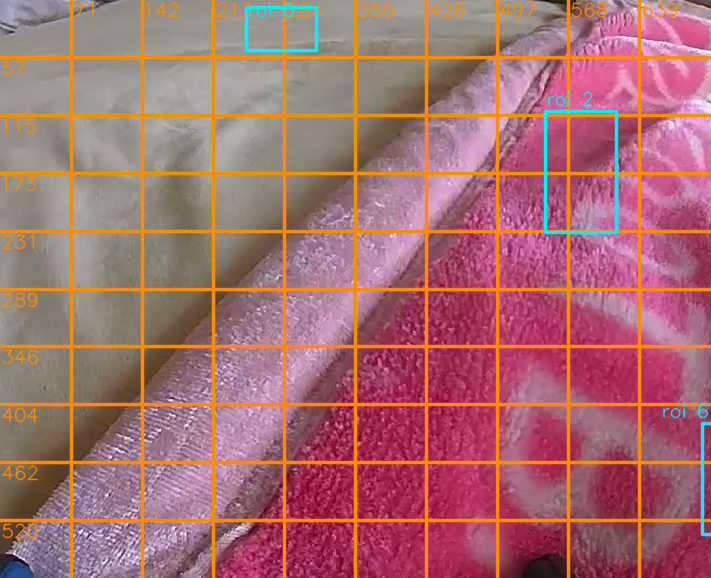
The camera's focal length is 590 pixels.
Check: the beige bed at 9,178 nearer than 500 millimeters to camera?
Yes.

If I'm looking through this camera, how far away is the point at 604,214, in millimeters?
Approximately 168 millimeters.

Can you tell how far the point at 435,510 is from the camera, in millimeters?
Approximately 101 millimeters.

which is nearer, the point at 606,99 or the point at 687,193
The point at 687,193.

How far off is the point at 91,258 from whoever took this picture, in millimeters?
Approximately 180 millimeters.

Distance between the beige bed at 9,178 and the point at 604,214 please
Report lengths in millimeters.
Approximately 242 millimeters.

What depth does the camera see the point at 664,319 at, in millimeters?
Approximately 135 millimeters.

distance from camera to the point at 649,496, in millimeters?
Approximately 104 millimeters.

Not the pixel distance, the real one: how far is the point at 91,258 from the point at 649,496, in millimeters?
Approximately 173 millimeters.

